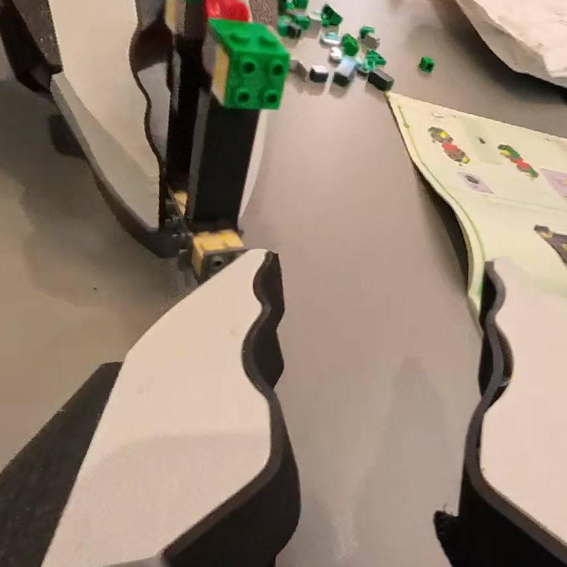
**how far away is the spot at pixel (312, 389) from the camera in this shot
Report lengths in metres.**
Around 0.198 metres.

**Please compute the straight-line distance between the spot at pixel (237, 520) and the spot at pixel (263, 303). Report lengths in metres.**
Around 0.046 metres.

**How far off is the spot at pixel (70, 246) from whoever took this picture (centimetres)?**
Around 21.9 centimetres.

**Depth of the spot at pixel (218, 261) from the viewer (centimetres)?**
Around 18.5 centimetres.

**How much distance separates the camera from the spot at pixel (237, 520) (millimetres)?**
Around 68 millimetres.

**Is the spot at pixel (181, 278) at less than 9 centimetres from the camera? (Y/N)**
N.

